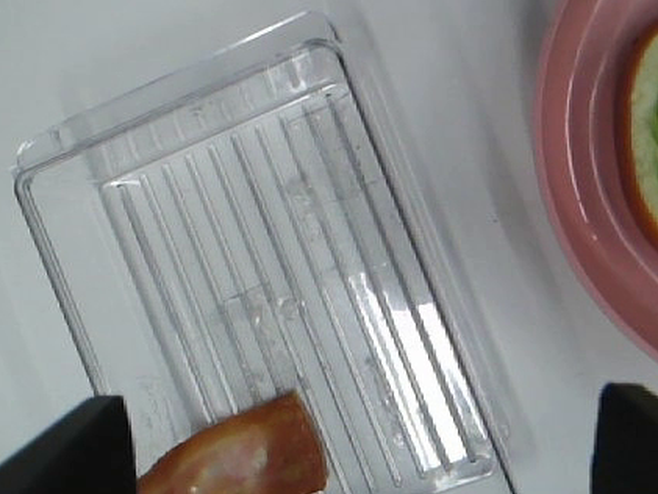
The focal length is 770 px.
> Which is further off, pixel (610, 91) or pixel (163, 332)?
pixel (163, 332)
> What's the camera depth reading for pixel (493, 57)? In centimeters, please.
30.5 centimetres
> Camera-to-pixel (316, 338) range? In centimeters, please.
32.6 centimetres
> Is pixel (360, 354) less than 60 centimetres from the camera?
yes
> Can you estimate how far pixel (163, 332) is from pixel (610, 91)? In centimeters, please.
20.9 centimetres
> Pixel (97, 147) is less than 20 centimetres from camera, true?
no
